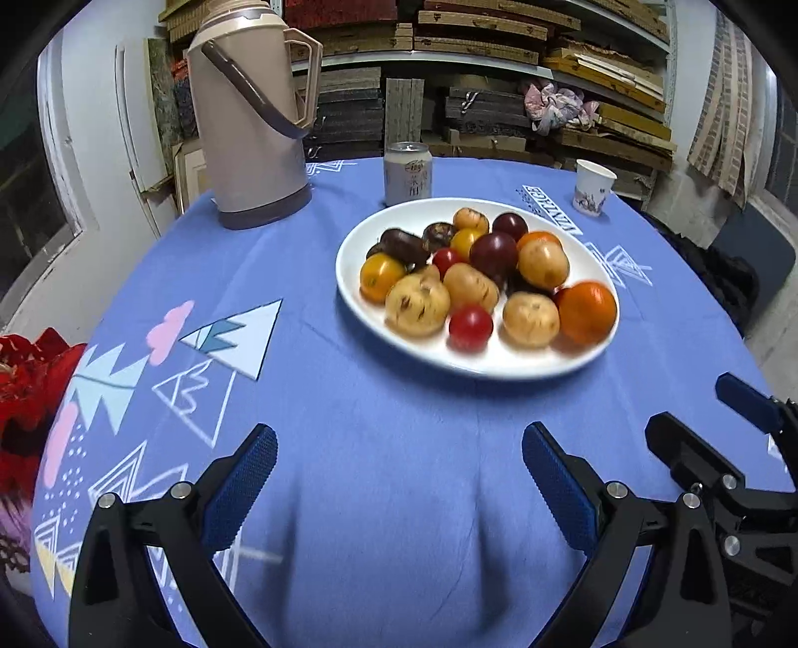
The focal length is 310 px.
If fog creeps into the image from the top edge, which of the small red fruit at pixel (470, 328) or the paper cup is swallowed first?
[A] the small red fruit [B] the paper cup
B
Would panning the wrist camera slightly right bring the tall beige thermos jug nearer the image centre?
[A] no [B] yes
A
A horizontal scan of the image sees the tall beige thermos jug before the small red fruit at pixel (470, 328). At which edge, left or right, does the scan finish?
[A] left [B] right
B
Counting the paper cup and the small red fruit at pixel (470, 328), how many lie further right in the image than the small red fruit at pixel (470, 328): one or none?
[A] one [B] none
A
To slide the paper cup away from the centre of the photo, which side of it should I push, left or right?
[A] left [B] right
A
